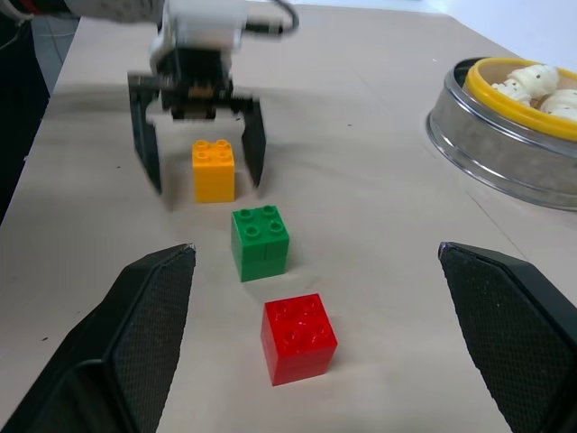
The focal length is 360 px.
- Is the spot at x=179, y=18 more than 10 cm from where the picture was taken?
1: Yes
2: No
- 1: Yes
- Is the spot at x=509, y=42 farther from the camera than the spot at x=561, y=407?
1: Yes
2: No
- 1: Yes
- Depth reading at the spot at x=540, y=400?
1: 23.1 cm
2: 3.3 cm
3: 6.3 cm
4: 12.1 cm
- 3: 6.3 cm
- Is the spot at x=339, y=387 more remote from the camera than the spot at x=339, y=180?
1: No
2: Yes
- 1: No
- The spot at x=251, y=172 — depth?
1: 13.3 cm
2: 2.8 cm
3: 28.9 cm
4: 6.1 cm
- 3: 28.9 cm
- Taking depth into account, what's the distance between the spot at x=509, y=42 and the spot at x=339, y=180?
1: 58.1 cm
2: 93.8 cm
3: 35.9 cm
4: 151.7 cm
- 1: 58.1 cm
